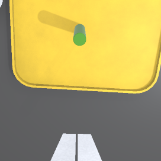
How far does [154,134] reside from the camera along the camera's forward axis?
1.610 ft

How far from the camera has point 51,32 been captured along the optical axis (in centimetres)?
41.5

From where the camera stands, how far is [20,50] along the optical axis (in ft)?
1.398

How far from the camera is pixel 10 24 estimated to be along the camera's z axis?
402 millimetres

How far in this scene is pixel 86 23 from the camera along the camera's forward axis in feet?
1.346

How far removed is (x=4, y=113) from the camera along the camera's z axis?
1.555ft
